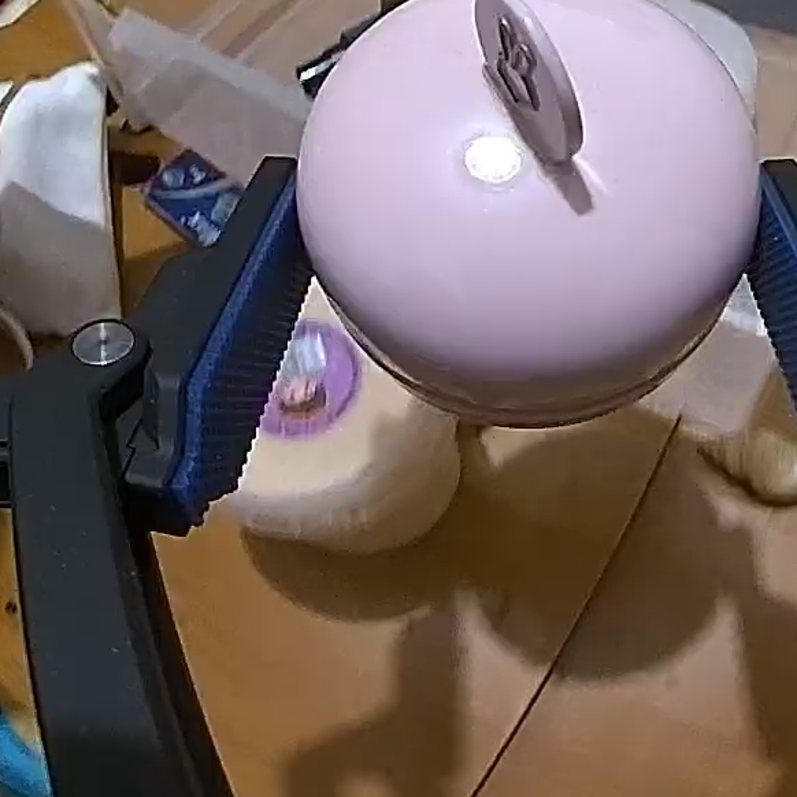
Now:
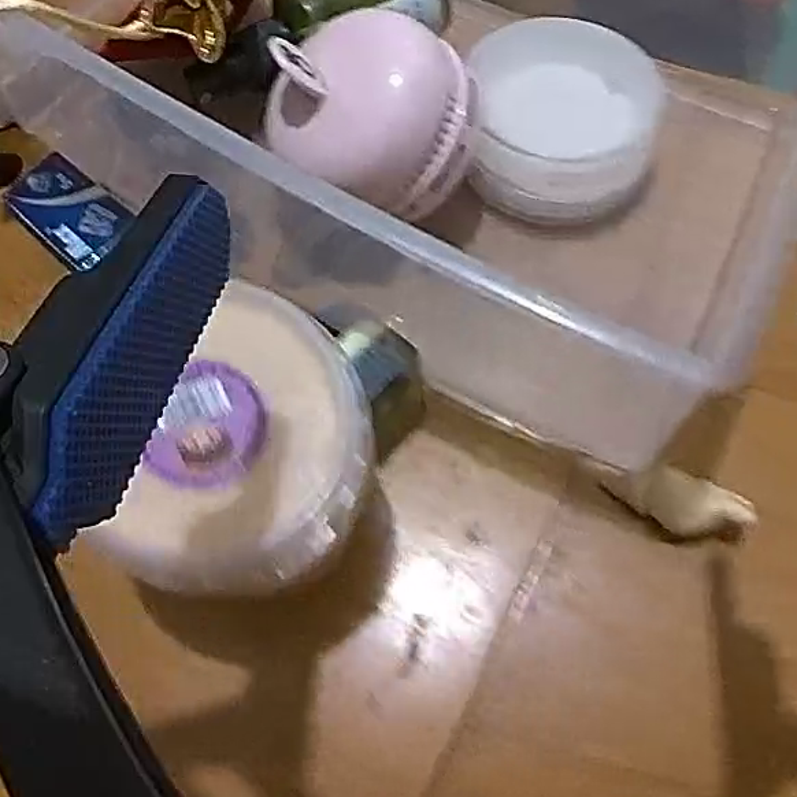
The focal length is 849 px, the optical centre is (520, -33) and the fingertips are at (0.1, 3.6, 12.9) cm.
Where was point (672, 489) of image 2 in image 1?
[765, 453]
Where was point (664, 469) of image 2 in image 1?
[759, 433]
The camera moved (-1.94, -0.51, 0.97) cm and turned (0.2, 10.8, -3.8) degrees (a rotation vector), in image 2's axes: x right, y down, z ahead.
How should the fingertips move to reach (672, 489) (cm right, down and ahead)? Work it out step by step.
Same point in image 1: (765, 453)
Lens distortion: too large to triangulate
Depth: about 18.2 cm
Right of the camera: about 3.8 cm
Down from the camera: about 13.2 cm
From the fingertips = (right, down, depth) - fingertips = (3.8, 13.2, 18.2) - (0.1, 3.6, 12.9) = (3.7, 9.6, 5.3) cm
Would the fingertips close on that exact spot? no
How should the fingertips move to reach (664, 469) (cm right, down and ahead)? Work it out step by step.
Same point in image 1: (759, 433)
Lens distortion: too large to triangulate
Depth: about 18.8 cm
Right of the camera: about 3.7 cm
Down from the camera: about 12.9 cm
From the fingertips = (right, down, depth) - fingertips = (3.7, 12.9, 18.8) - (0.1, 3.6, 12.9) = (3.6, 9.3, 5.9) cm
Would the fingertips close on that exact spot? no
